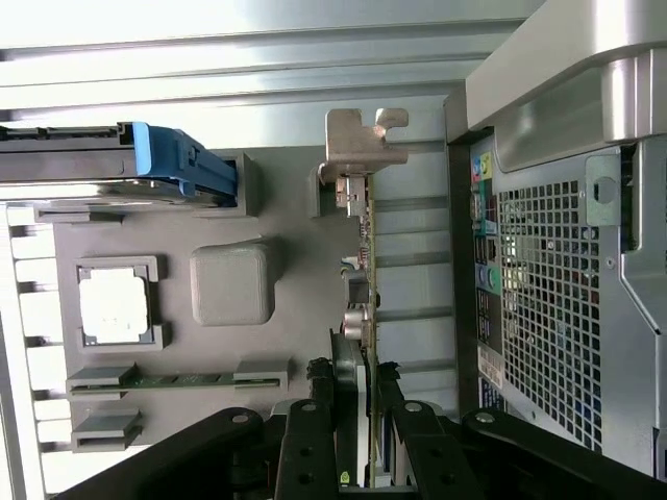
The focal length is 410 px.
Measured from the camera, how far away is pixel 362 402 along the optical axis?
0.431ft

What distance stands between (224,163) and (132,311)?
12.6cm

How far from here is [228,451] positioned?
0.092 metres

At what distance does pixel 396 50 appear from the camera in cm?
28.2

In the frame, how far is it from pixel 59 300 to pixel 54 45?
0.176 meters

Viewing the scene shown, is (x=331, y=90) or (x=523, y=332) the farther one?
(x=331, y=90)

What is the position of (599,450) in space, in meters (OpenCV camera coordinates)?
(0.106, 0.077, 0.160)

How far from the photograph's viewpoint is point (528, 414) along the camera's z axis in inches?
8.51

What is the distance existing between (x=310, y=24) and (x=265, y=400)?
0.265m

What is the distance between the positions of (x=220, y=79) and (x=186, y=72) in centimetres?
2.4

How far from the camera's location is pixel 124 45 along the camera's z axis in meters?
0.279

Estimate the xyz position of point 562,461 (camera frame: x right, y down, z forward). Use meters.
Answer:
(0.047, 0.042, 0.083)

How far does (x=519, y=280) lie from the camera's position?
0.218 m

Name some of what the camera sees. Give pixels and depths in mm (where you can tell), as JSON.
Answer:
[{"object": "gpu", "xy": [361, 260]}, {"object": "holder", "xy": [228, 209], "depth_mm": 247}]

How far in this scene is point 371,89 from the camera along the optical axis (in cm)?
28.4

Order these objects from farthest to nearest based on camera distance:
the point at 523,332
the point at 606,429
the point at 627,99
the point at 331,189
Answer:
the point at 331,189 > the point at 523,332 > the point at 606,429 > the point at 627,99

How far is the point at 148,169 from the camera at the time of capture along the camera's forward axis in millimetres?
124

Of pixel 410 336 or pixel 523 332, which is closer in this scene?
pixel 523 332
